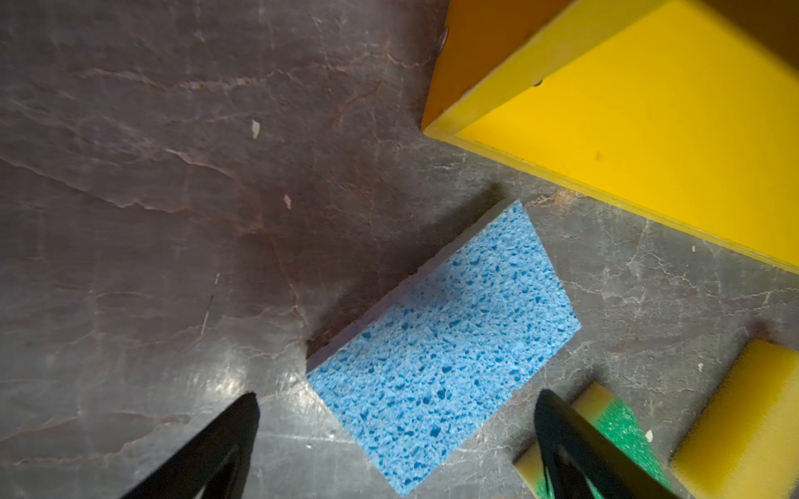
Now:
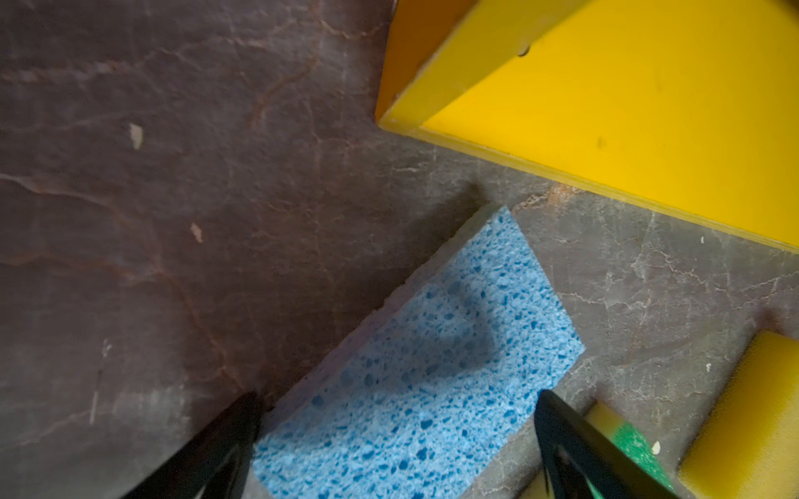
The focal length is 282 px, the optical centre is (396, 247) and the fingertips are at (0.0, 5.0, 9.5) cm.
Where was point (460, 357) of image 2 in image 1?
[477, 317]
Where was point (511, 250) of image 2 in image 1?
[521, 236]
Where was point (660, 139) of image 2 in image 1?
[651, 157]
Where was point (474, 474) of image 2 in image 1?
[483, 420]
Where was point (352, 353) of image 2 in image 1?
[394, 302]
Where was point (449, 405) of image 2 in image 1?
[465, 356]
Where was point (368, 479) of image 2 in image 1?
[398, 406]
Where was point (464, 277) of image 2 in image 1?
[483, 252]
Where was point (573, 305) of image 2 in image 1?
[574, 292]
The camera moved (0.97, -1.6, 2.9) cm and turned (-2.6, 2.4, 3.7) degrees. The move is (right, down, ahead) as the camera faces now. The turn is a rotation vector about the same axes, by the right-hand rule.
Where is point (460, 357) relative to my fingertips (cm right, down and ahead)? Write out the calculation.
Same point in image 1: (477, 317)
Lens distortion: small
Without the rotation = (477, 317) rotated by (2.6, -2.4, -3.7) degrees = (467, 298)
Shift in y = 298 - 357 = -59 px
Pixels from centre = 298 - 247 = 51 px
Depth = (focal length * move down - pixels from centre * move ahead) / shift = (282 * (-1.6) - 51 * 2.9) / (-59) = (-451.2 - 147.9) / (-59) = -599.1 / (-59) = 10.2 cm
Right of the camera ~ 2.3 cm
Down from the camera ~ 3.7 cm
From the fingertips = (right, down, depth) - fingertips = (2.3, 3.7, 10.2) - (0.0, 5.0, 9.5) = (2.3, -1.3, 0.7) cm
Between the fingers? maybe
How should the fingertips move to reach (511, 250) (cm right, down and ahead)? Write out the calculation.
Same point in image 1: (521, 236)
Lens distortion: small
Without the rotation = (521, 236) rotated by (2.6, -2.4, -3.7) degrees = (506, 216)
Shift in y = 216 - 250 = -34 px
Pixels from centre = 216 - 247 = -31 px
Depth = (focal length * move down - pixels from centre * move ahead) / shift = (282 * (-1.6) - (-31) * 2.9) / (-34) = (-451.2 - (-89.9)) / (-34) = -361.3 / (-34) = 10.6 cm
Right of the camera = (x - centre x) * depth / focal length = (511 - 396) * 10.6 / 282 = 4.3 cm
Down from the camera = (y - centre y) * depth / focal length = (250 - 247) * 10.6 / 282 = 0.1 cm
From the fingertips = (right, down, depth) - fingertips = (4.3, 0.1, 10.6) - (0.0, 5.0, 9.5) = (4.3, -4.9, 1.1) cm
Between the fingers? no
